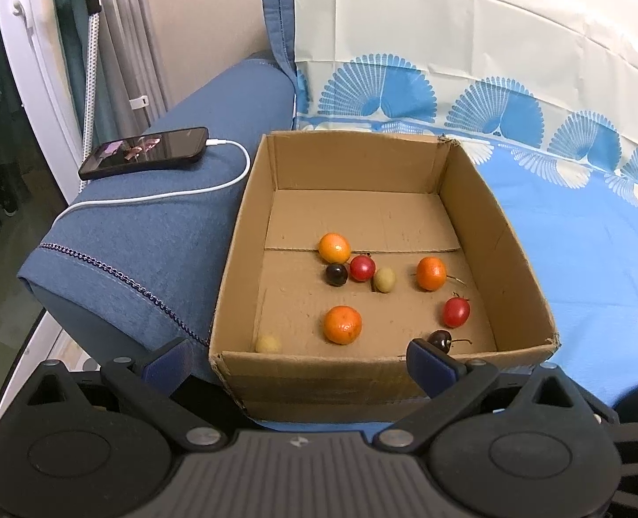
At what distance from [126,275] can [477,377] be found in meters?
0.259

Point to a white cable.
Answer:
(156, 197)

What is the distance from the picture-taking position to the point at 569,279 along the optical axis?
0.411m

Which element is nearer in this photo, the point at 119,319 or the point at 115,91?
the point at 119,319

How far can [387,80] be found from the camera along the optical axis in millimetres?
642

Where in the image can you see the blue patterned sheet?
[597,249]

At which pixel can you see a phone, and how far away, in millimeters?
(145, 152), 328 millimeters

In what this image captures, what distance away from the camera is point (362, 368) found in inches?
8.42

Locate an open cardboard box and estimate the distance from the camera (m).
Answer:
(518,253), 0.285 m

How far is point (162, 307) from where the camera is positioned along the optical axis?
25.3 cm

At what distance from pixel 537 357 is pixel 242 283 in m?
0.275

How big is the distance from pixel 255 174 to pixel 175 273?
15.8 cm

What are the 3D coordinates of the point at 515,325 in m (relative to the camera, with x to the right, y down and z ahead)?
(0.199, 0.066, 0.282)

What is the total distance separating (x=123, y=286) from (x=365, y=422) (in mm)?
255

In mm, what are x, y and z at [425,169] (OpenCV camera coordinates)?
(164, -136, 472)

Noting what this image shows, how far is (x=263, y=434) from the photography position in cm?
6.0

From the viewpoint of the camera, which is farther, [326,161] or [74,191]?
[74,191]

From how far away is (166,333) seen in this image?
9.86 inches

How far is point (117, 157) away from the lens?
323 mm

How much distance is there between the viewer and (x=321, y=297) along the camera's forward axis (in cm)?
37.3

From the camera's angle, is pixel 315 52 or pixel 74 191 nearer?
pixel 315 52
